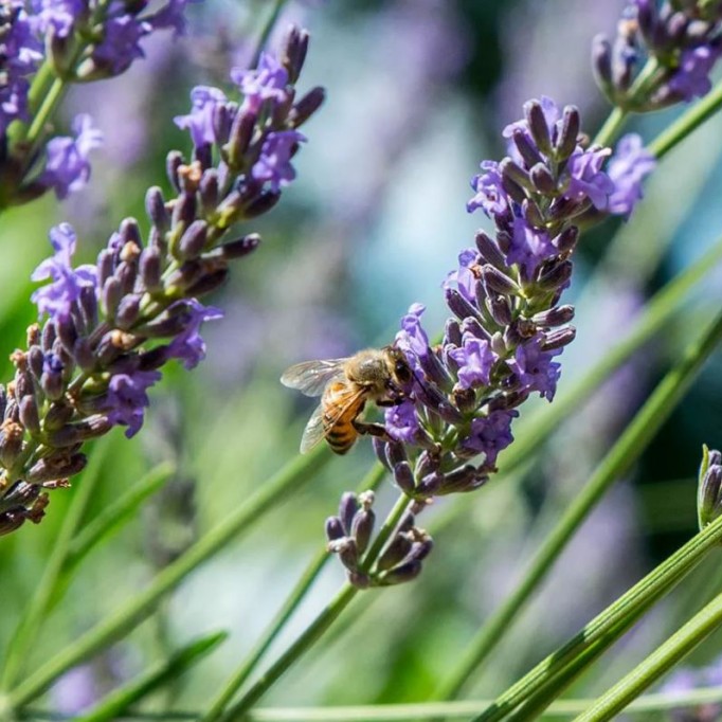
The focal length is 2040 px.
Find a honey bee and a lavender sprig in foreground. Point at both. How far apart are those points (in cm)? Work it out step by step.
Honey bee: at (348, 394), depth ~ 24.7 cm
Lavender sprig in foreground: at (491, 327), depth ~ 20.0 cm
Offset in the image plane ~ 2.0 cm
Depth offset = 24.7 - 20.0 = 4.7 cm
Straight-line distance = sqrt(offset in the image plane**2 + depth offset**2) = sqrt(2.0**2 + 4.7**2) = 5.1 cm
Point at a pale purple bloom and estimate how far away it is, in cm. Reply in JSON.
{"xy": [60, 275], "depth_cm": 20.3}
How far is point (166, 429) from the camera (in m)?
0.276
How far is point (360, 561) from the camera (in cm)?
20.7
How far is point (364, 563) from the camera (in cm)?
20.7
